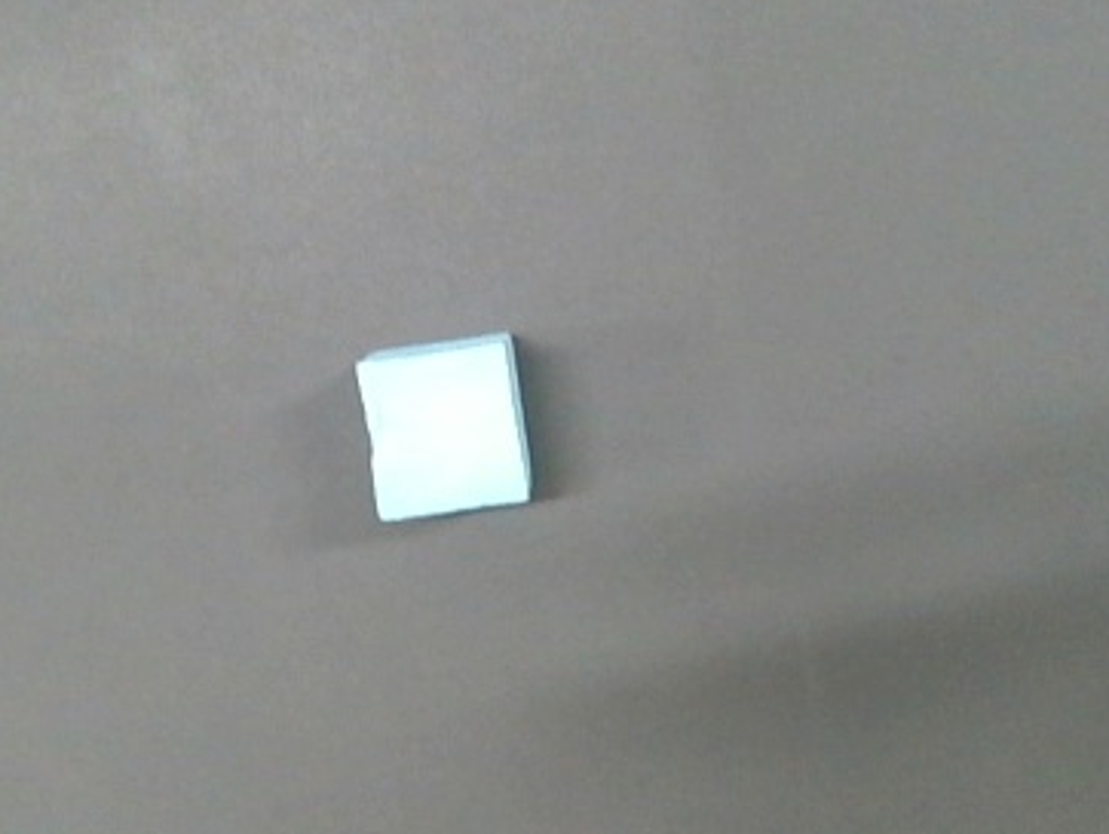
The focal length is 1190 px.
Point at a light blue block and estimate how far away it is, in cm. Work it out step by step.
Position in the image: (445, 406)
Edge pixels: (433, 346), (457, 510)
Apparent size = √((457 - 433)² + (510 - 346)²) = 166 px
Real size ≈ 6.2 cm
Depth = focal length · real size / apparent size = 1190 · 6.2 / 166 = 44.4 cm
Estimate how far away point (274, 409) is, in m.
0.505
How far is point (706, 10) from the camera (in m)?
0.465
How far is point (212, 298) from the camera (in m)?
0.494
